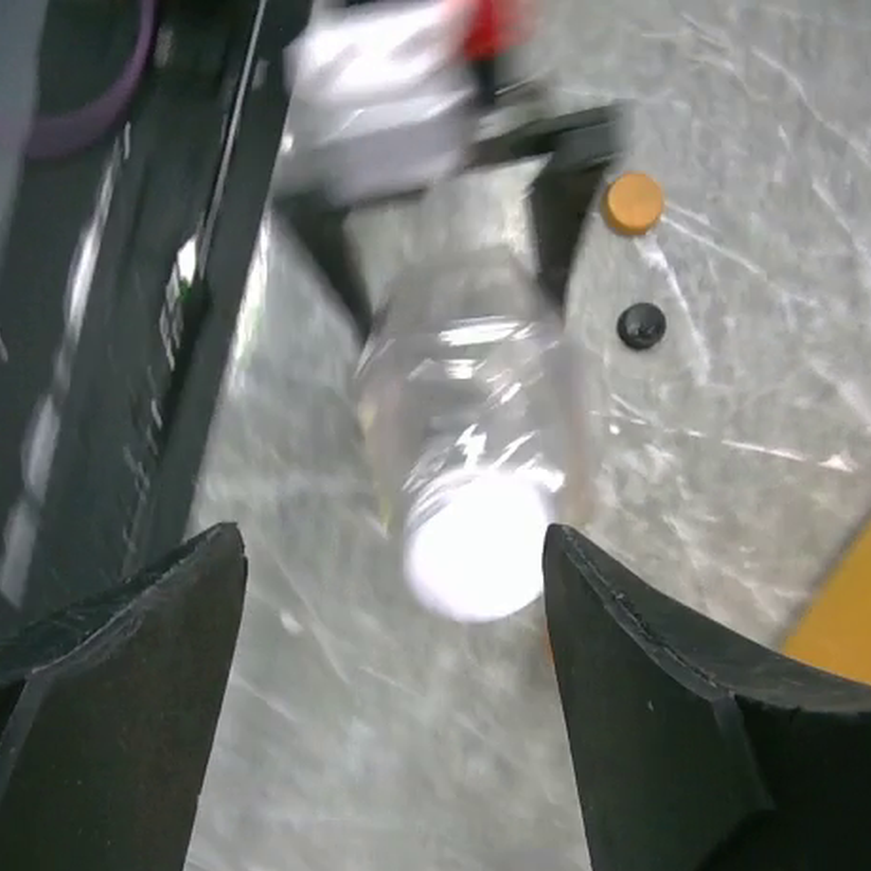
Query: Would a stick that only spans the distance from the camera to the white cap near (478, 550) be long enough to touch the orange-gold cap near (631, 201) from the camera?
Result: no
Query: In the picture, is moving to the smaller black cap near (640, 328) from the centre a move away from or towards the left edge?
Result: away from
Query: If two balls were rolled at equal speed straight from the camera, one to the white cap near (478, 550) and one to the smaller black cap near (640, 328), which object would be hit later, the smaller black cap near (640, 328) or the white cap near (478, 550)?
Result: the smaller black cap
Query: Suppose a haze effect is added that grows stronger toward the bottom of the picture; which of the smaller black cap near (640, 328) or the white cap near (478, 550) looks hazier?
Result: the white cap
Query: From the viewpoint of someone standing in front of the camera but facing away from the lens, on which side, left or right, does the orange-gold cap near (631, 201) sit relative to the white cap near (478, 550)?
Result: right
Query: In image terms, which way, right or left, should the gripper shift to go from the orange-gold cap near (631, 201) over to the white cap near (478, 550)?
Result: left
